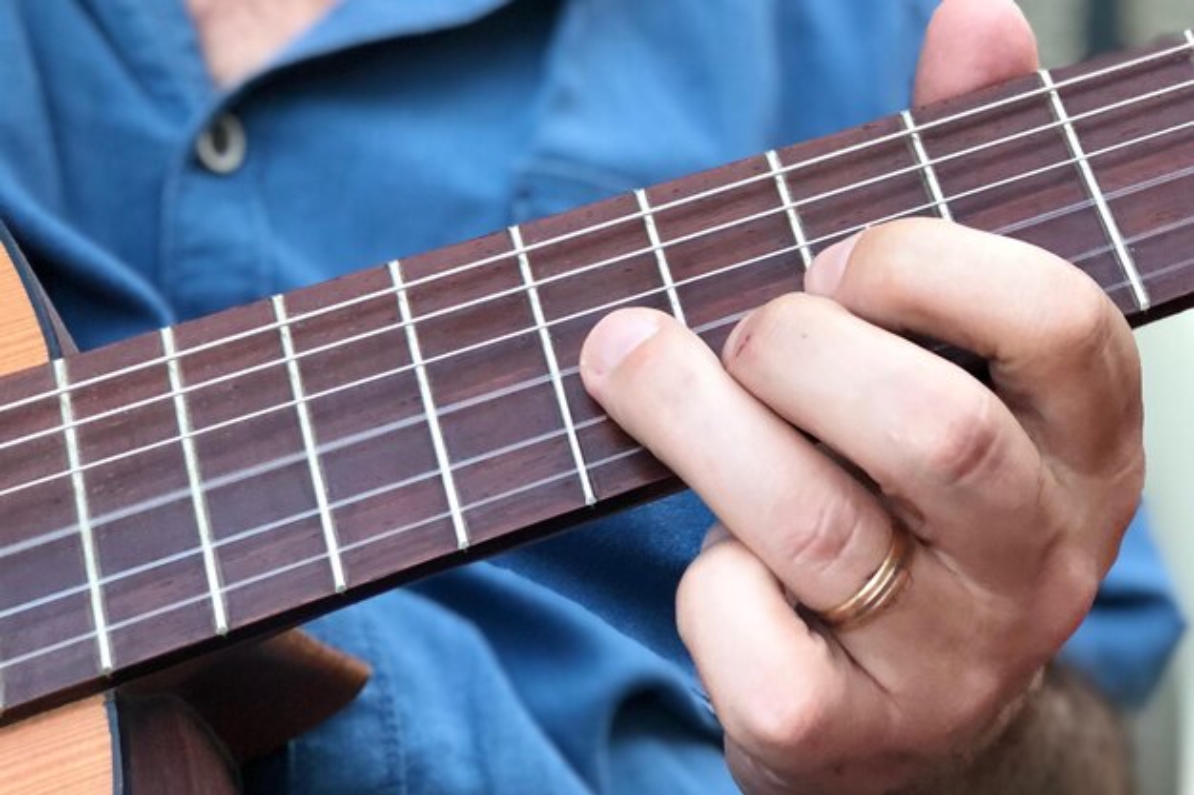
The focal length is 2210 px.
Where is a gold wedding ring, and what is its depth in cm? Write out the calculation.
Pixel: (876, 586)
Edges: (838, 630), (912, 542)
Size in the image = √((912 - 838)² + (630 - 542)²) = 115 px
Physical size ≈ 2.1 cm
Depth = focal length · physical size / size in the image = 2210 · 2.1 / 115 = 40.4 cm
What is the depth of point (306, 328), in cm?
42.0
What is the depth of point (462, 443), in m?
0.41
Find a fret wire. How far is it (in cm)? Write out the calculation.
Pixel: (84, 519)
Edges: (58, 359), (107, 672)
Size in the image = √((107 - 58)² + (672 - 359)²) = 317 px
Physical size ≈ 5.9 cm
Depth = focal length · physical size / size in the image = 2210 · 5.9 / 317 = 41.1 cm
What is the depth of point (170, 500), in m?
0.41
